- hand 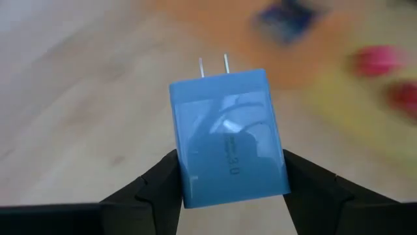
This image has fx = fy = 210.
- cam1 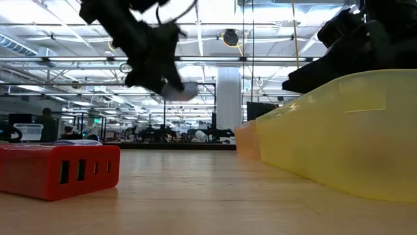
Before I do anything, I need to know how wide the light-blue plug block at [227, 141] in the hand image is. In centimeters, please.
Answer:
4.4 cm
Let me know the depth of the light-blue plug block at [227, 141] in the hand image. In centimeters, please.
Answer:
9.0 cm
